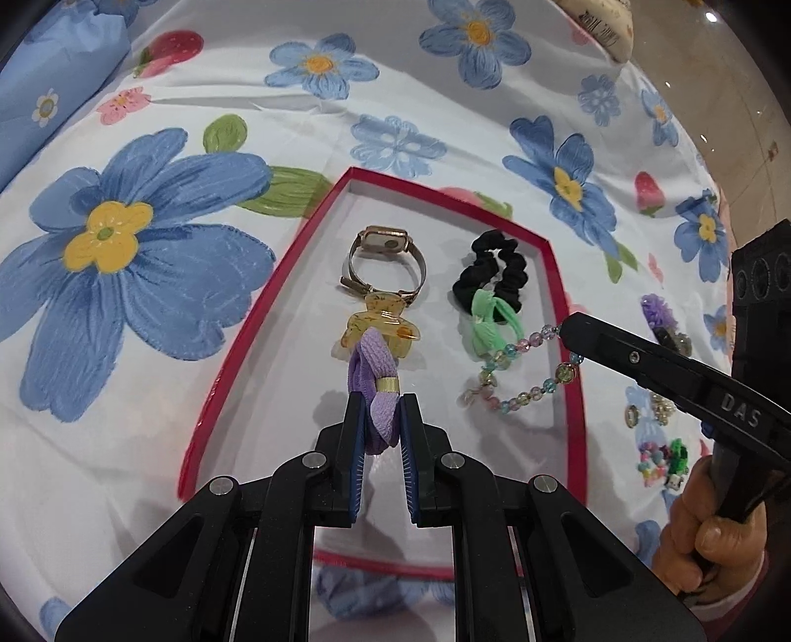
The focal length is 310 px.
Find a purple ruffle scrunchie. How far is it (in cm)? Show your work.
Pixel: (372, 362)
Opposite edges: (367, 329), (380, 452)
Apparent span = sqrt((380 - 367)^2 + (452 - 329)^2) = 124 px
Actual span: about 5.2 cm
Distance = focal length * actual span / apparent span = 310 * 5.2 / 124 = 13.0 cm
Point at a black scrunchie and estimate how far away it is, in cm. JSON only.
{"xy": [473, 277], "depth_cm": 21.9}
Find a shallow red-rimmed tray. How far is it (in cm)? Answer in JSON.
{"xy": [289, 393], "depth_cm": 15.6}
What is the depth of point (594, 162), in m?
0.414
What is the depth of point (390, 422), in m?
0.114
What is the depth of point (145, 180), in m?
0.183
